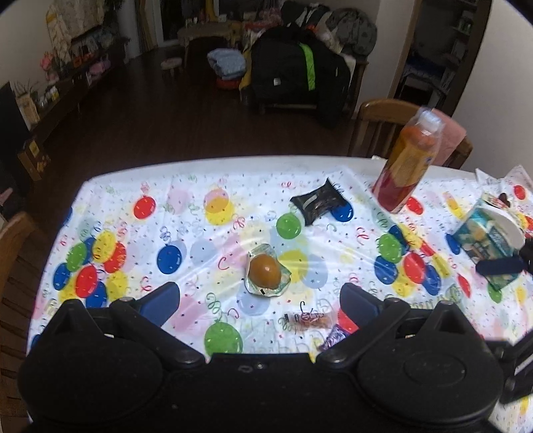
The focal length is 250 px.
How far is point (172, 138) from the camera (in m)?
1.622
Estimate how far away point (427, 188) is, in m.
0.438
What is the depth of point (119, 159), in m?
1.493
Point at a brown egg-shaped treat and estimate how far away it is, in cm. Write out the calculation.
Pixel: (265, 272)
Opposite edges: (263, 287), (267, 255)
Span in the image = sqrt((267 - 263)^2 + (287 - 255)^2) = 32 px
True span: about 4.0 cm
Distance = focal length * true span / span in the image = 250 * 4.0 / 32 = 31.2 cm
